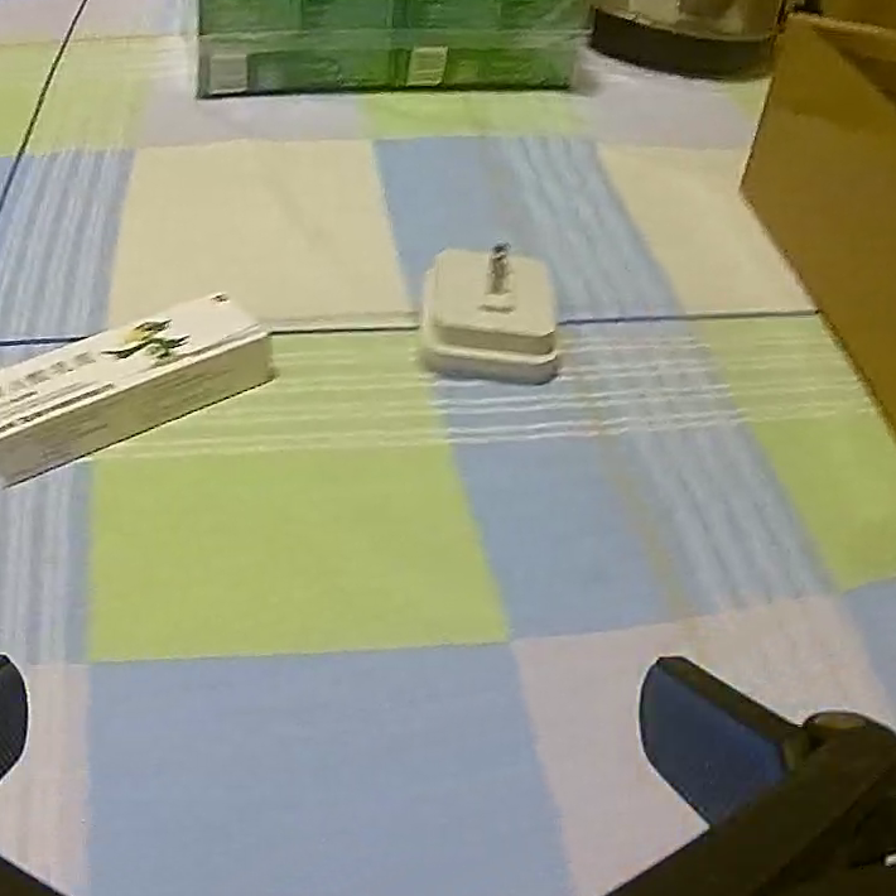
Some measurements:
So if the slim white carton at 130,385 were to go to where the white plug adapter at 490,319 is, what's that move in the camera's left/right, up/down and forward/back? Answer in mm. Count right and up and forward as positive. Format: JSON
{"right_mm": 150, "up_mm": 31, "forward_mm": 37}

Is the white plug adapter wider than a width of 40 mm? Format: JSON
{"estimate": true}

